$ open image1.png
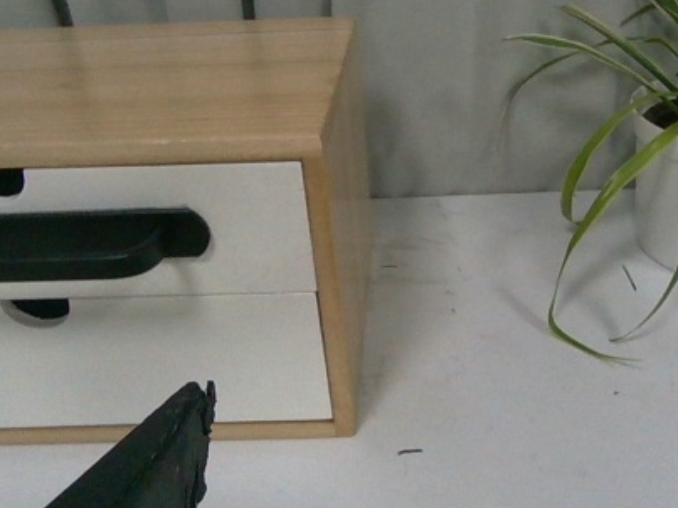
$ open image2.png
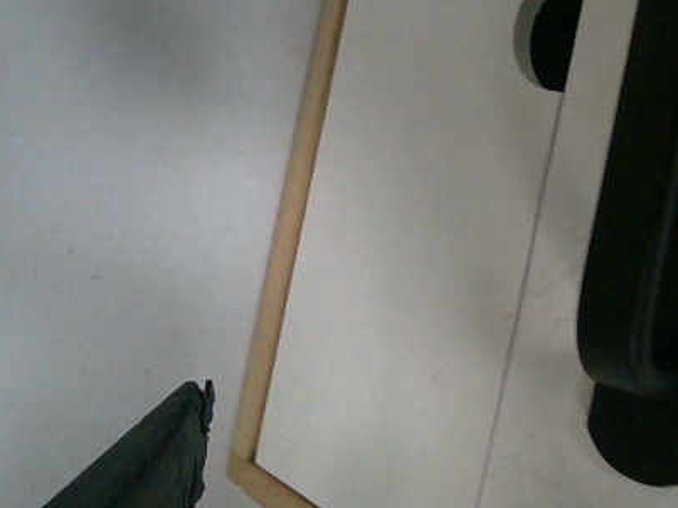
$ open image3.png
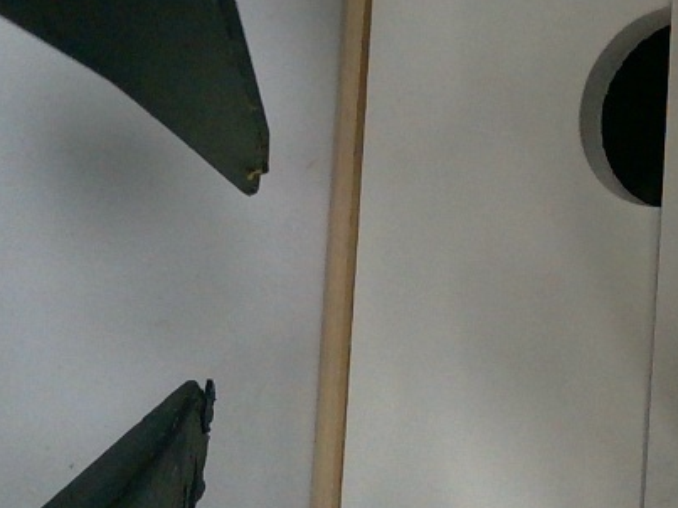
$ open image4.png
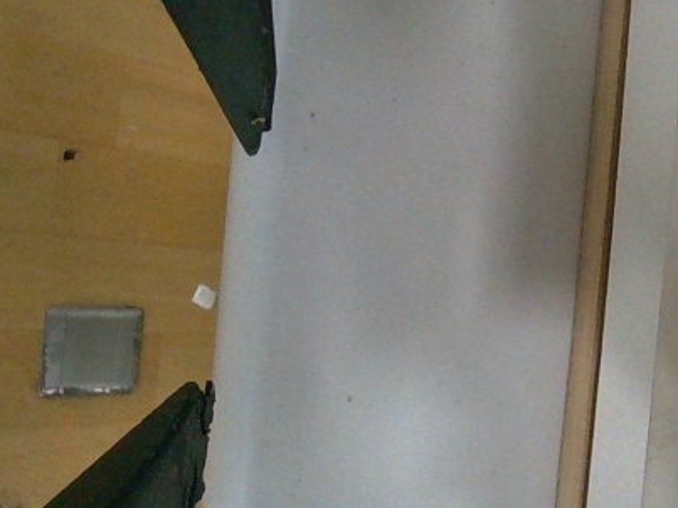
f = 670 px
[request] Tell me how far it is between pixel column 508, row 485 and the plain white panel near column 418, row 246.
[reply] 5 in
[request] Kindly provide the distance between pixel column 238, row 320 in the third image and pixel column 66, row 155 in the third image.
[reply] 3 in
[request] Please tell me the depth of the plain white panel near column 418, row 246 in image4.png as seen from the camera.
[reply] 10 in
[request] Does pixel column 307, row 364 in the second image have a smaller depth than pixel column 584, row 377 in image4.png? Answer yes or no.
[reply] yes
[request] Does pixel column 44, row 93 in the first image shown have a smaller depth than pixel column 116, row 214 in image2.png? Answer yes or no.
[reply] no
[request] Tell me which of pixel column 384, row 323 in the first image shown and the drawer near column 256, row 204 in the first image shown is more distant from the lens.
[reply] pixel column 384, row 323 in the first image shown
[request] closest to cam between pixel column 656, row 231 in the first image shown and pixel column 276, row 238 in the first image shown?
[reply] pixel column 276, row 238 in the first image shown
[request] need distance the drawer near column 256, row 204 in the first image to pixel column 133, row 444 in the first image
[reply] 10 in
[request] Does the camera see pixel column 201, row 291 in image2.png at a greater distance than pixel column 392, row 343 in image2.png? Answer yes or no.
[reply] yes
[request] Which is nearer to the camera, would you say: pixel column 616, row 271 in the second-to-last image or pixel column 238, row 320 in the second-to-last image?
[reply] pixel column 616, row 271 in the second-to-last image
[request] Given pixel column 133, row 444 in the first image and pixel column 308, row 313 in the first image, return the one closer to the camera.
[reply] pixel column 133, row 444 in the first image
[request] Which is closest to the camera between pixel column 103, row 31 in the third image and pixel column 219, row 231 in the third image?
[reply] pixel column 103, row 31 in the third image
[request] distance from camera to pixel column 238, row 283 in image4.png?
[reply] 9 in
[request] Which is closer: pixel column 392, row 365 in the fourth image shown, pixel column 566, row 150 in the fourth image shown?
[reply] pixel column 392, row 365 in the fourth image shown
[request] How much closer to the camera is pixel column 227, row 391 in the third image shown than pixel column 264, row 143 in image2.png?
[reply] 2 in
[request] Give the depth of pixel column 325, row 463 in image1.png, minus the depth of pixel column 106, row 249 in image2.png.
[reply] 8 in
